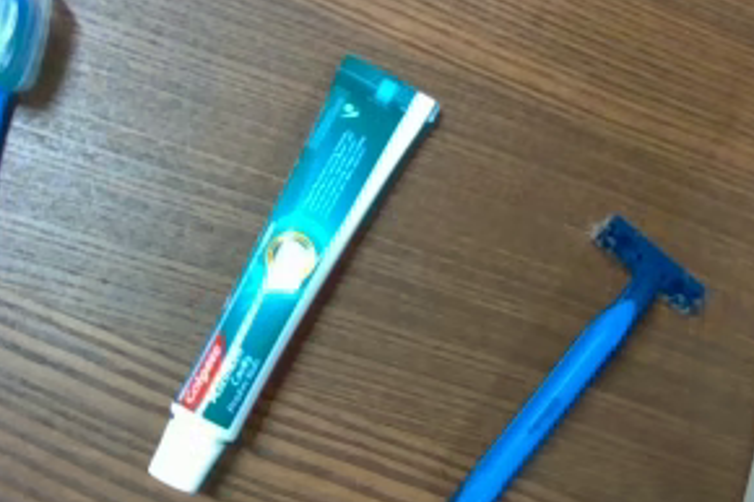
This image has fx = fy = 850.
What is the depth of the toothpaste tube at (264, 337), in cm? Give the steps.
Actual size ≈ 14.2 cm
Opposite edges: (188, 491), (393, 79)
Apparent size = √((393 − 188)² + (491 − 79)²) = 460 px
Depth = focal length × actual size / apparent size = 850 × 14.2 / 460 = 26.2 cm
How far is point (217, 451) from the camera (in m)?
0.253
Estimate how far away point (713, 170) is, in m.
0.289
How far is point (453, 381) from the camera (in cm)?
27.6
